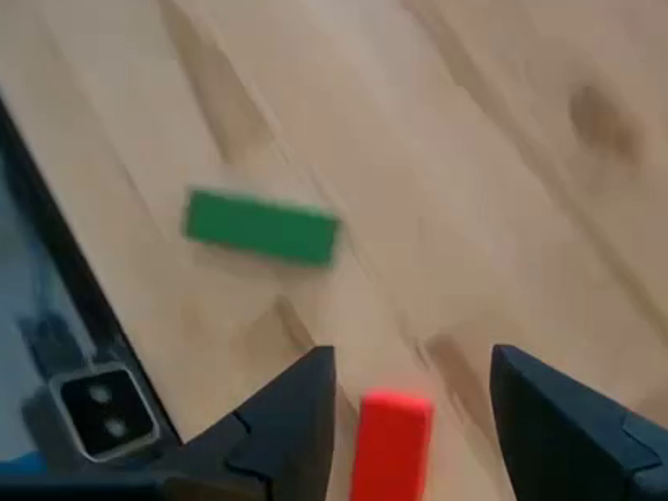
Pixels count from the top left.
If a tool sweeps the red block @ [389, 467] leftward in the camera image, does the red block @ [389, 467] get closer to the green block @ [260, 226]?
yes
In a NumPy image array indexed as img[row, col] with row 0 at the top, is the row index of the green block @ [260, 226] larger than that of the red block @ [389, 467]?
no
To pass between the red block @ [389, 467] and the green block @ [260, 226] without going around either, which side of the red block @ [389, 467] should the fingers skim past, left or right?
left
